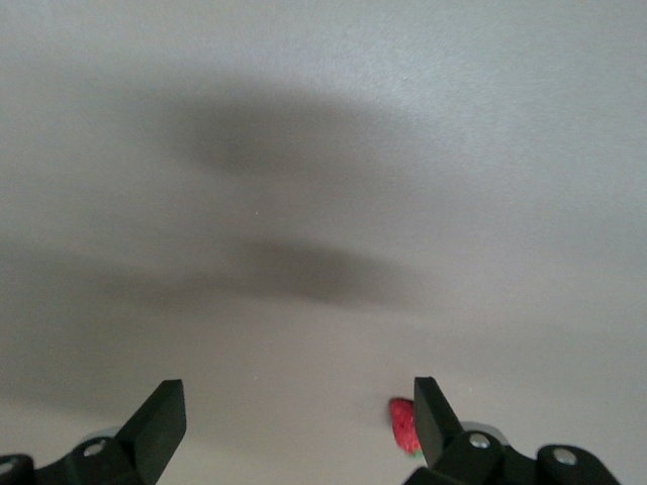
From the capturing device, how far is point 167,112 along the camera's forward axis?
0.681ft

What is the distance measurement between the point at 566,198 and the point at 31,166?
0.992ft

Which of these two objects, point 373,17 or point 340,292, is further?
point 340,292

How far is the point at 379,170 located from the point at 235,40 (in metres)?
0.099

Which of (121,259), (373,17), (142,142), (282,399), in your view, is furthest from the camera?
(282,399)

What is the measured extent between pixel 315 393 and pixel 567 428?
18.1 centimetres

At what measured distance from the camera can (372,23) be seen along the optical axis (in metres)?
0.189

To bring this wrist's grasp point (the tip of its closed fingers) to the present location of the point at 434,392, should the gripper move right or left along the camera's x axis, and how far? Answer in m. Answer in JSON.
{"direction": "right", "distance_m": 0.048}

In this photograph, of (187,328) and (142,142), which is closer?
(142,142)

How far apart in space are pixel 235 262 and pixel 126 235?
6.6 cm

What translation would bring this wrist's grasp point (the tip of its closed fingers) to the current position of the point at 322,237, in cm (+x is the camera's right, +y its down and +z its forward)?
(0.9, -6.3, 6.6)

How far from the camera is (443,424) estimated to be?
0.377 ft

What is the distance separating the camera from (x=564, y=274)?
0.765 feet

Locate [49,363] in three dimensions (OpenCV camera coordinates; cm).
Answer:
(-19.3, 8.3, 26.9)

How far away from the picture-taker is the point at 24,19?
19.4 centimetres

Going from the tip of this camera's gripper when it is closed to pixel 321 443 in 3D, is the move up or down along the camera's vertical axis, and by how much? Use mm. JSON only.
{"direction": "down", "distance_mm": 87}

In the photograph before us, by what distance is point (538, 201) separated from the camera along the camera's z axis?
0.716ft

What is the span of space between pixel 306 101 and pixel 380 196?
0.065 metres

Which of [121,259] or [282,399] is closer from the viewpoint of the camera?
[121,259]

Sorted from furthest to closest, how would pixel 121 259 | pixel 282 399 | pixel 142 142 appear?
pixel 282 399, pixel 121 259, pixel 142 142

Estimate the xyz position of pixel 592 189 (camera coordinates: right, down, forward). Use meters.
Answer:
(0.148, -0.030, 0.215)

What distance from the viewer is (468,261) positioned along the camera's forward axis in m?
0.232

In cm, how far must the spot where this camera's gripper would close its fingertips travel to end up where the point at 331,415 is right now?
13.0

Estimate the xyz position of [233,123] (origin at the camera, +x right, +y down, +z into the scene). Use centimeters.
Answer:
(-5.0, -6.4, 20.9)

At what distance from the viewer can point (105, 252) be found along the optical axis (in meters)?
0.238

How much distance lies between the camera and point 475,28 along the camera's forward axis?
0.189 metres

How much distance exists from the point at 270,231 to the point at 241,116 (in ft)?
0.216
